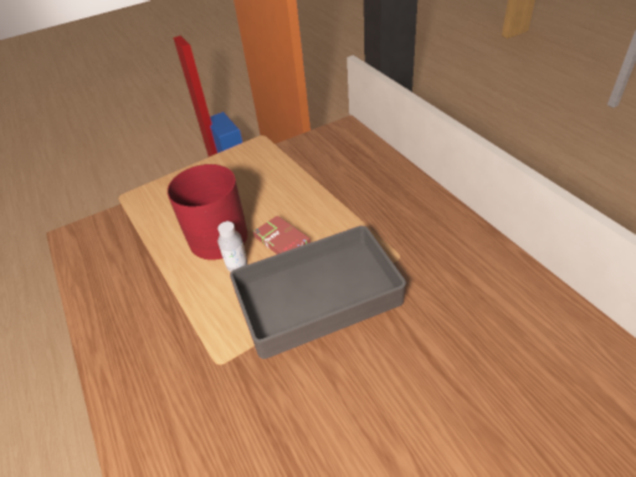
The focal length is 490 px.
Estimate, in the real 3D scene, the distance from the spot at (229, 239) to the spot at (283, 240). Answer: Around 131 mm.
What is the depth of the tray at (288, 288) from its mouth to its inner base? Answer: Around 47 mm.
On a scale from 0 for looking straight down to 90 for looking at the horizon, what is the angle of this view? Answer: Around 45°.
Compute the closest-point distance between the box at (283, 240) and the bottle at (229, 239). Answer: Around 51 mm.
